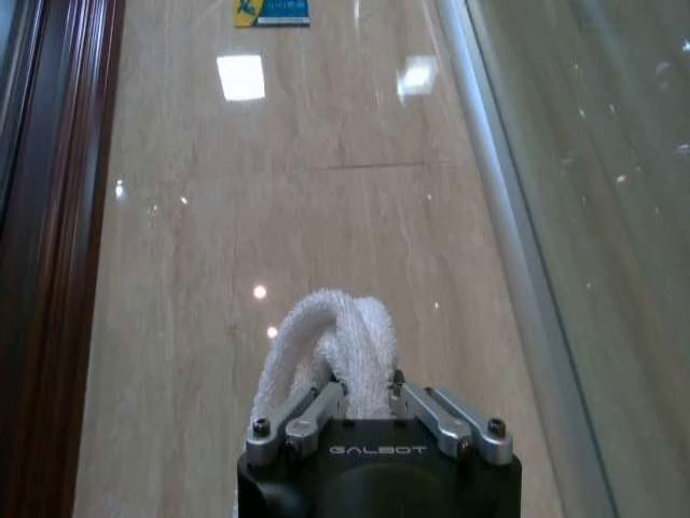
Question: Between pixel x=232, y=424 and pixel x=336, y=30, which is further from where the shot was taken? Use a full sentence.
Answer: Comparing how far pixel x=336, y=30 and pixel x=232, y=424 are from the camera, the farther is pixel x=336, y=30.

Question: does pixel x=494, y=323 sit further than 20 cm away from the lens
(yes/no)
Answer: yes

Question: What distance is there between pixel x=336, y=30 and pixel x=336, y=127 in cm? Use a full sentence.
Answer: A straight line from pixel x=336, y=30 to pixel x=336, y=127 would be 14.4 cm long.

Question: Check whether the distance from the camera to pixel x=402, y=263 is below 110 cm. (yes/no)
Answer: yes

